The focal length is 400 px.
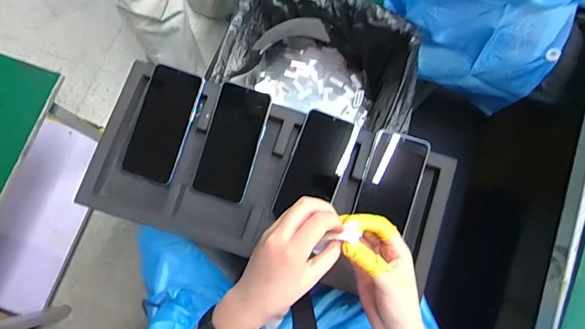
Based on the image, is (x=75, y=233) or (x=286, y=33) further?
(x=75, y=233)

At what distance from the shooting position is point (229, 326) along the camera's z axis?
380mm

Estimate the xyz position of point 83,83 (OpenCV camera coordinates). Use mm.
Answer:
(-677, -262, 1286)

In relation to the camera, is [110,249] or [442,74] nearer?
[442,74]

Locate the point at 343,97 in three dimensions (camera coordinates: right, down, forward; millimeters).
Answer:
(107, -142, 837)

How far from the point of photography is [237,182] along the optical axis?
1.849 ft

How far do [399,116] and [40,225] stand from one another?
39.23 inches

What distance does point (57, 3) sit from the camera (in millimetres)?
1324

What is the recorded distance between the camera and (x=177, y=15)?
950mm

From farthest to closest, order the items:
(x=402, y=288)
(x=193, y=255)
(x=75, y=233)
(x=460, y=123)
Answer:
(x=460, y=123) > (x=75, y=233) > (x=193, y=255) > (x=402, y=288)

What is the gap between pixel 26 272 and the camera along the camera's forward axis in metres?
1.058

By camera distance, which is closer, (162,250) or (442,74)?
(162,250)

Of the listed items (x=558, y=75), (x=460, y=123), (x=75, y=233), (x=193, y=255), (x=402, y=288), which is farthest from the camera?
(x=460, y=123)

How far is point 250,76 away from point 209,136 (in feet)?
0.954

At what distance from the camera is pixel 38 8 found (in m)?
1.328

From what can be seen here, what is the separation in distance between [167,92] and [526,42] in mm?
589

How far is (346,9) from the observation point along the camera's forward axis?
2.245ft

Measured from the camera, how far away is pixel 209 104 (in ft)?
1.872

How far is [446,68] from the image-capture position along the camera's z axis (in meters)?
0.773

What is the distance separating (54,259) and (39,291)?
8.7cm

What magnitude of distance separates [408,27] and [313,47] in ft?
0.707

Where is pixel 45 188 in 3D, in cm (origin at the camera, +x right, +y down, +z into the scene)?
(-68.1, 6.6, 109.6)

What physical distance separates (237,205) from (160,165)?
12.2 cm
